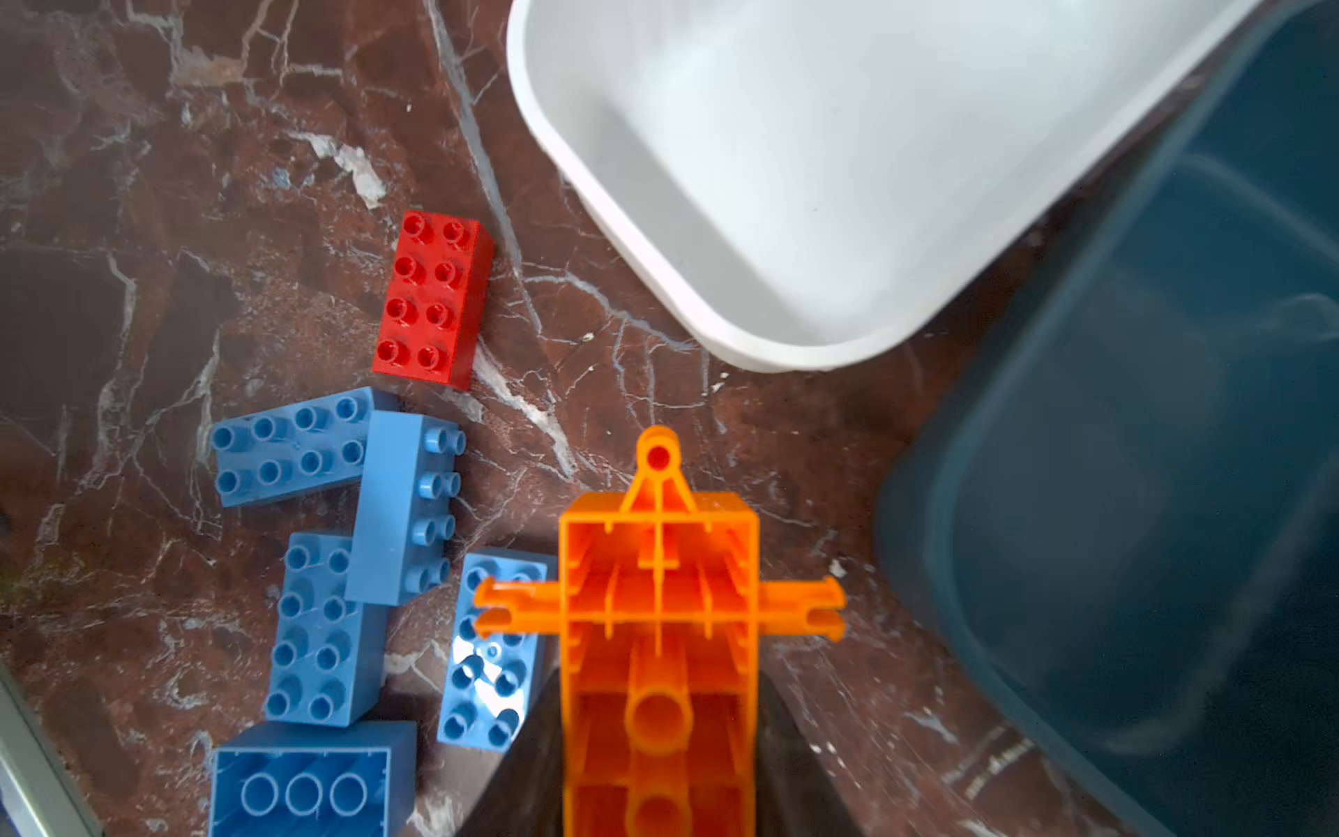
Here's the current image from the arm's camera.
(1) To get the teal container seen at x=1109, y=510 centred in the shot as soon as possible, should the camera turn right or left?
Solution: right
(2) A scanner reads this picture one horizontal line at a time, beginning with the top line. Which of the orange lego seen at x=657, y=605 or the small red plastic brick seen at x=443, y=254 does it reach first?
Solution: the small red plastic brick
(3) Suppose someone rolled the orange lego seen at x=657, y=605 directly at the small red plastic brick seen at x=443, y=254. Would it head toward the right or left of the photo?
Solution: left
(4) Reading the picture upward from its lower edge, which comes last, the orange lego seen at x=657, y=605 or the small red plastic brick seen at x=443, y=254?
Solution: the small red plastic brick
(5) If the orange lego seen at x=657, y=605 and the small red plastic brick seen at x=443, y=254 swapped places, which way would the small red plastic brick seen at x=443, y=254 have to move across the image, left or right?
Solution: right
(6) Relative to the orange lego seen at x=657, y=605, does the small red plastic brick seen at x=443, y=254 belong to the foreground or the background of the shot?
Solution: the background
